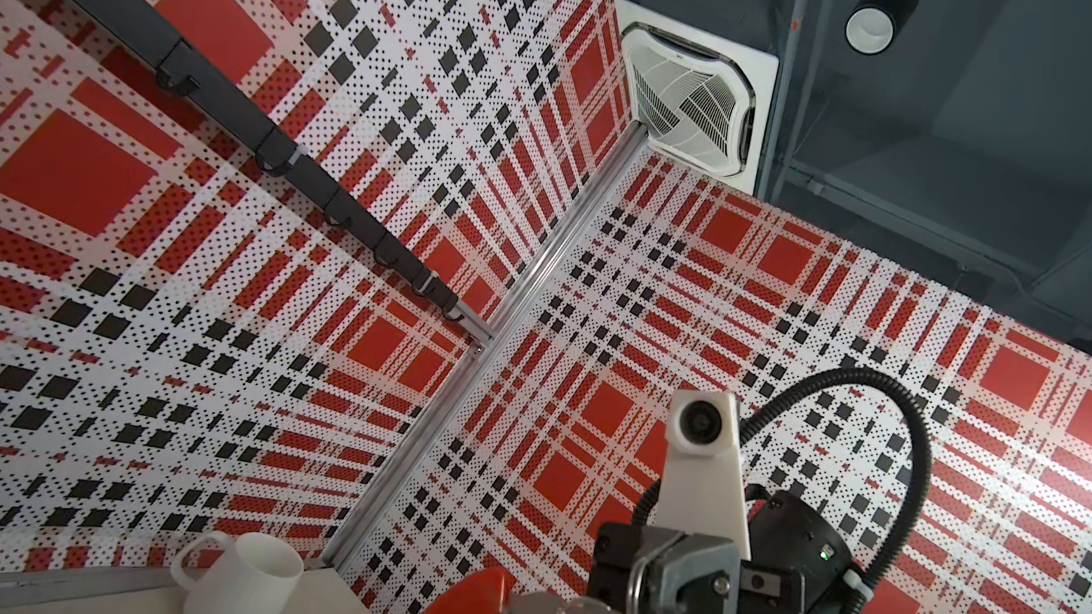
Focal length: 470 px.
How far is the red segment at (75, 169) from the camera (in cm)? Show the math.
Real size ≈ 7.0 cm
Edges: (47, 214), (98, 135)
Apparent size = √((98 − 47)² + (214 − 135)²) = 94 px
Distance = focal length × real size / apparent size = 470 × 7.0 / 94 = 35.0 cm
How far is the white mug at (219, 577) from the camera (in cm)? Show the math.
Real size ≈ 14.2 cm
Edges: (176, 553), (279, 611)
Apparent size = √((279 − 176)² + (611 − 553)²) = 118 px
Distance = focal length × real size / apparent size = 470 × 14.2 / 118 = 56.6 cm
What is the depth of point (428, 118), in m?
0.560
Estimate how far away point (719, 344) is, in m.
0.799
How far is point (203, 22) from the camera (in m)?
0.363
